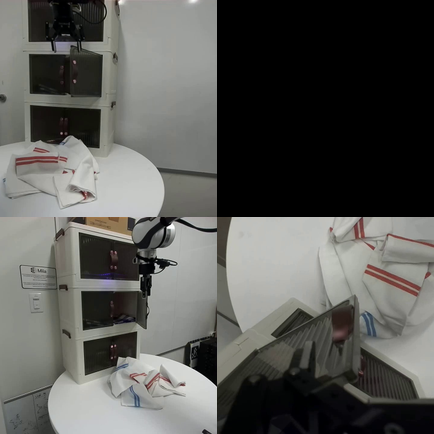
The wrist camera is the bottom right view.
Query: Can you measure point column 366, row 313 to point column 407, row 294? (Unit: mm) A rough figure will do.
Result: Around 109mm
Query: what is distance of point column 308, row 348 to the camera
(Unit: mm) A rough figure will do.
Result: Around 144mm
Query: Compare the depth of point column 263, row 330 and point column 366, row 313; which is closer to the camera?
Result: Point column 263, row 330
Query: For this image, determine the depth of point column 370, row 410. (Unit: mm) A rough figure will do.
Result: Around 84mm
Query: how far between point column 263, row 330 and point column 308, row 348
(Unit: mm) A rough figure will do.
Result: Around 323mm
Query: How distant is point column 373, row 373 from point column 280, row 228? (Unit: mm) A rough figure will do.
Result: Around 466mm
